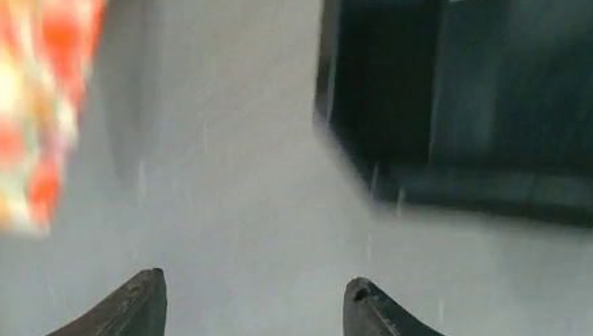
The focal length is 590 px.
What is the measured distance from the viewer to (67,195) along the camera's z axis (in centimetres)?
48.8

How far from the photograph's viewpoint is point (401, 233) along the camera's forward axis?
0.284 metres

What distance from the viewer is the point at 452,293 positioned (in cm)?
26.7

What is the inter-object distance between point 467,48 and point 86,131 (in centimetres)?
32.5

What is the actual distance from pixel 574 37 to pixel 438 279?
4.58 inches

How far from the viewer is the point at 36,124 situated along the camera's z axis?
0.360 meters

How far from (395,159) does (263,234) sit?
0.142 m

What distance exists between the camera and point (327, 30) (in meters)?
0.206

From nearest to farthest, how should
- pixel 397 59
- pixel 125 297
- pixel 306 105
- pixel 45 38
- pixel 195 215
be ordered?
pixel 125 297, pixel 397 59, pixel 306 105, pixel 45 38, pixel 195 215

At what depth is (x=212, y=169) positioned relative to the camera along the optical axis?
0.370m

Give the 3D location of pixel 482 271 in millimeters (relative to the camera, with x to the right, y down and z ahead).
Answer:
(81, 45, 258)

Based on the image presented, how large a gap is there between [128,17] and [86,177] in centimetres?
13.3

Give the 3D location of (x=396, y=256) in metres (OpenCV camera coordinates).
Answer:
(0.048, 0.043, 0.285)

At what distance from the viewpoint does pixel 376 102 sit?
21.6 cm

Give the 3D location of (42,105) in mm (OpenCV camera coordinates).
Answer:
(-157, -39, 359)

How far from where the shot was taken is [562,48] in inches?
8.60

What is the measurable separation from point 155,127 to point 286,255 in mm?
142

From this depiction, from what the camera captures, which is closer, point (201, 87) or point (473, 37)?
point (473, 37)

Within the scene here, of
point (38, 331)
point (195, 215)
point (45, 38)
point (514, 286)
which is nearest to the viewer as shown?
point (514, 286)

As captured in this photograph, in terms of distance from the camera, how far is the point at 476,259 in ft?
0.852

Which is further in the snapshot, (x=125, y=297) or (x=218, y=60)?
(x=218, y=60)

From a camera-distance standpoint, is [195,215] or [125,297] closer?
[125,297]

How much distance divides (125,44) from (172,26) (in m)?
0.054
